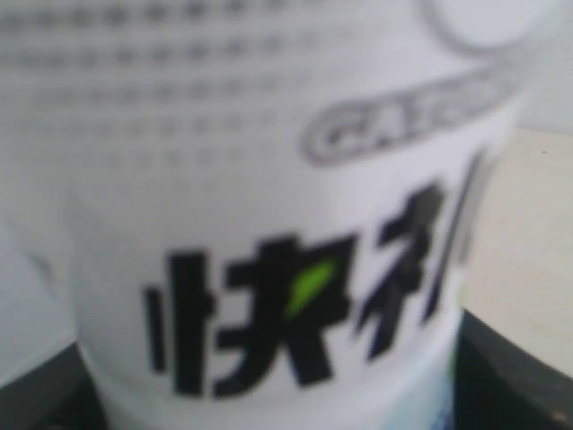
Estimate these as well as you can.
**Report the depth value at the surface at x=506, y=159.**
248 millimetres.

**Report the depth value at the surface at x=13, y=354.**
167 millimetres.

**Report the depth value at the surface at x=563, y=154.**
248 millimetres.

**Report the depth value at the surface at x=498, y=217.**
208 millimetres.

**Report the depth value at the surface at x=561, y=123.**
262 millimetres.

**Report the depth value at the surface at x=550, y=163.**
242 millimetres.

